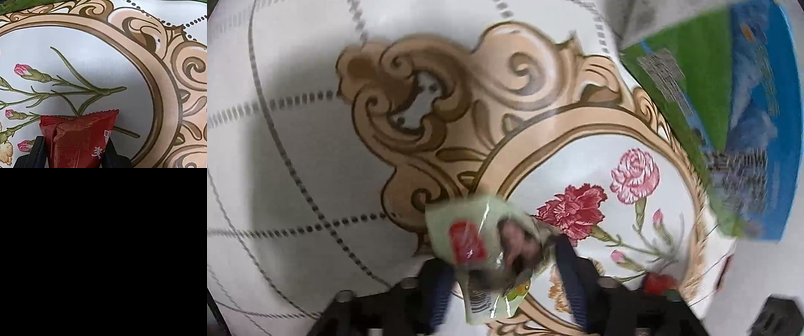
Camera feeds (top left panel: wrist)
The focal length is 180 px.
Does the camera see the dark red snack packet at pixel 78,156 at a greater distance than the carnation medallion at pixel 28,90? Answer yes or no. No.
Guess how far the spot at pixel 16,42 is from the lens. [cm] Roughly 14.9 cm.
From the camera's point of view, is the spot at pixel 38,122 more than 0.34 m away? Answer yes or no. No.
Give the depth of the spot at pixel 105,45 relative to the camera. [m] Roughly 0.137 m.
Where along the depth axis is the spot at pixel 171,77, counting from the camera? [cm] Roughly 12.5 cm.
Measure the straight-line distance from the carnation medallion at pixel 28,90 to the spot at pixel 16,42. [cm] Roughly 4.9 cm.
